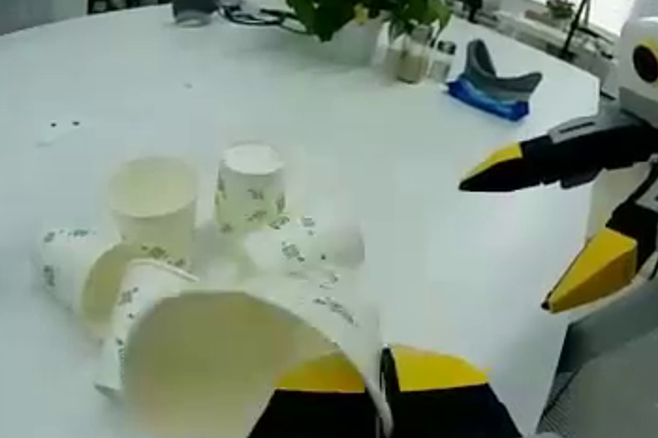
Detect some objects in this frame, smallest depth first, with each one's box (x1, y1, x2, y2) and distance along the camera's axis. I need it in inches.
1. blue tissue pack: [447, 77, 530, 122], 31.8 in
2. small glass jar: [397, 24, 431, 83], 32.8 in
3. small glass jar: [429, 39, 457, 83], 34.1 in

